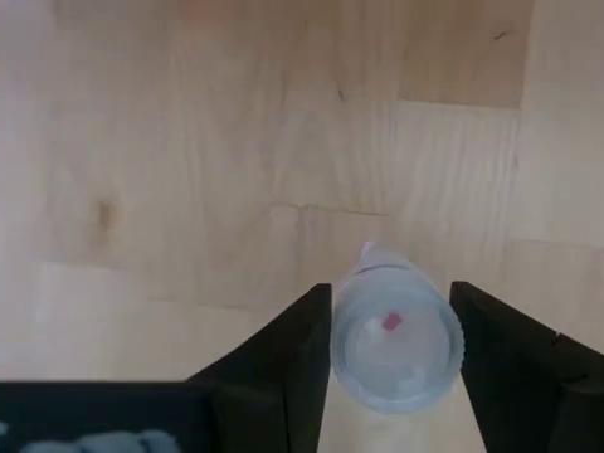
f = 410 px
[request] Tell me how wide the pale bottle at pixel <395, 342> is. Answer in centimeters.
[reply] 3.3 cm.
